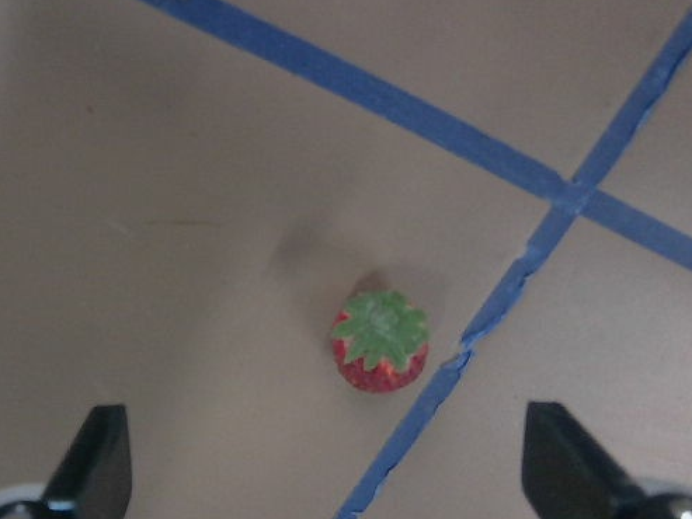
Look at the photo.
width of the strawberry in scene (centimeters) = 2.9
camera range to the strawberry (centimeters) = 20.0
